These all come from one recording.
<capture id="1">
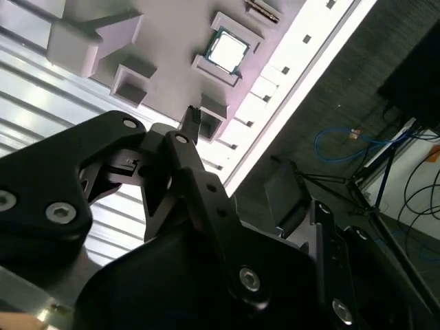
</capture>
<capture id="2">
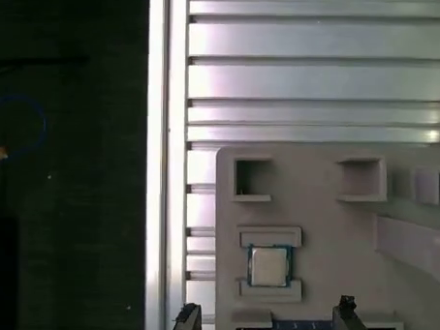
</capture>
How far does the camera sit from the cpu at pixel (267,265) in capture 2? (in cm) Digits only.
33.0
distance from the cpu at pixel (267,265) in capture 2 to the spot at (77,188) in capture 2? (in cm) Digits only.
103.8
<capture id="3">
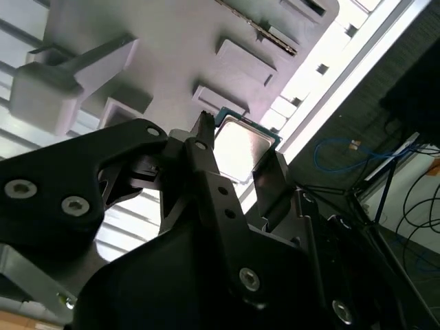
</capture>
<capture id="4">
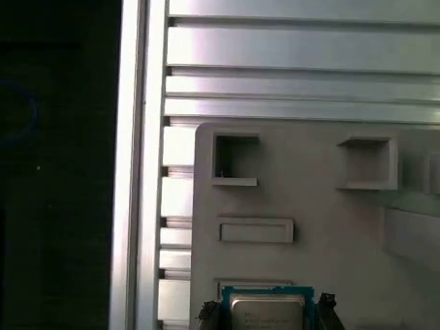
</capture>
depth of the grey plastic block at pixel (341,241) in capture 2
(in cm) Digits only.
34.0
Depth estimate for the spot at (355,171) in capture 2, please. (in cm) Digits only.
34.1
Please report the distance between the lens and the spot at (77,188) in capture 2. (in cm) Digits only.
124.5
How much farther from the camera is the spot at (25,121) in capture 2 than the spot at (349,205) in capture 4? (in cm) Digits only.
98.0
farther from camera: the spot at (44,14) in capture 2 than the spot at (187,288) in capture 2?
yes
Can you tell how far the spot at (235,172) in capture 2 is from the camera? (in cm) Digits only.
31.1
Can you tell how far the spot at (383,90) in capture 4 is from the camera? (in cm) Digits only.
29.7
